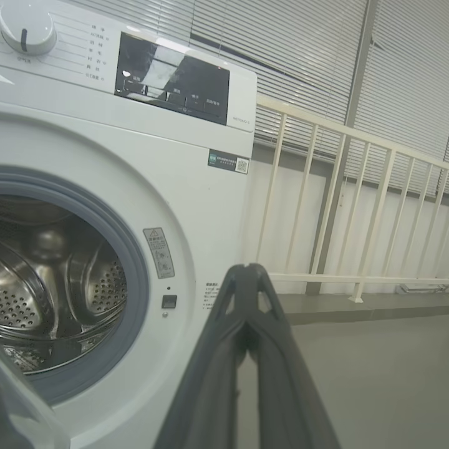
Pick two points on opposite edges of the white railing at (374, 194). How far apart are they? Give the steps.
Physical size: about 77.3 cm
Edge pixels: (352, 283), (388, 140)
Apparent size = sqrt((388 - 352)^2 + (283 - 140)^2) = 147 px
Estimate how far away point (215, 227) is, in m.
0.455
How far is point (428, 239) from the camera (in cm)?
192.1
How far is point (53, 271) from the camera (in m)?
0.668
